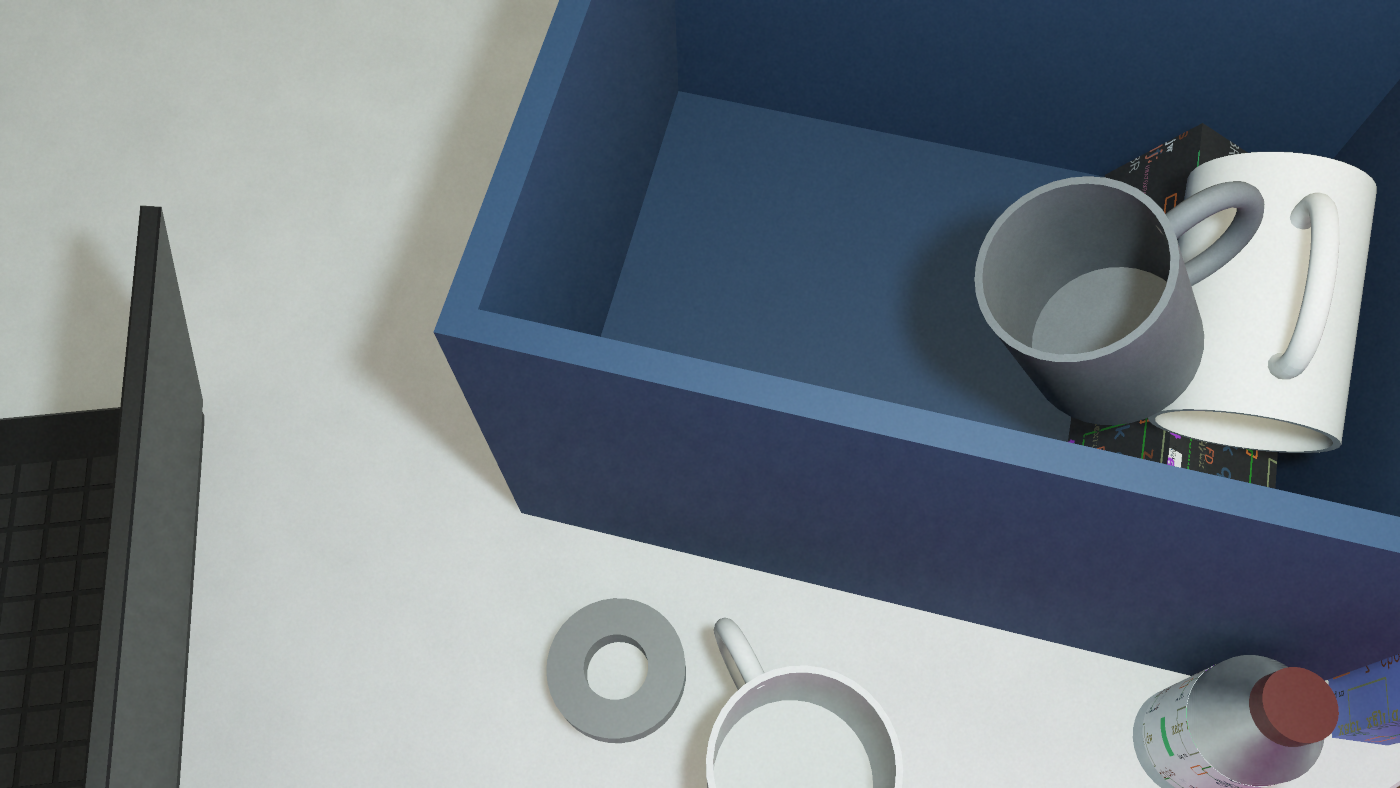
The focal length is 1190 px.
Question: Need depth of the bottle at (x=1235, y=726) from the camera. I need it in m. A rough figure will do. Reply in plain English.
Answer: It's about 0.49 metres away.

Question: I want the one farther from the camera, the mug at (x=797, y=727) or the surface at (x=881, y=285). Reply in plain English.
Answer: It would be the surface at (x=881, y=285).

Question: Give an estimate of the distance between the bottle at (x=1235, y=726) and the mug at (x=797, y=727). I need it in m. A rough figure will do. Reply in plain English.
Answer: Around 0.20 metres.

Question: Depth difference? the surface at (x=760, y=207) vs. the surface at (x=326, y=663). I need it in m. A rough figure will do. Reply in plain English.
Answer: The surface at (x=760, y=207) is farther by 0.10 metres.

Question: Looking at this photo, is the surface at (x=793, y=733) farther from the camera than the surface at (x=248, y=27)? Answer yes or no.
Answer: no

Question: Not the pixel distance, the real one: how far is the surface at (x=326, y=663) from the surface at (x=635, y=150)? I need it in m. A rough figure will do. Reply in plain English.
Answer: Looks like 0.32 metres.

